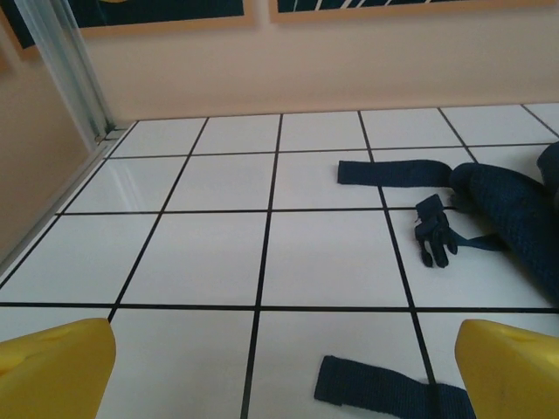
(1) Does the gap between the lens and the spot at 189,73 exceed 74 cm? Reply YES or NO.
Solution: NO
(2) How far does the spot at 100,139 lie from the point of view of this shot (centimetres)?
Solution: The camera is 48.8 cm from the spot at 100,139.
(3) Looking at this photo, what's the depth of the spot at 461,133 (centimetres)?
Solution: 38.3 cm or so.
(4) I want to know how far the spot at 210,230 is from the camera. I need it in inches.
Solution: Maybe 11.4 in.
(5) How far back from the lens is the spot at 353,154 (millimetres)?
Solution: About 365 mm.
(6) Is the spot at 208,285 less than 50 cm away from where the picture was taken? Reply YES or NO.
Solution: YES
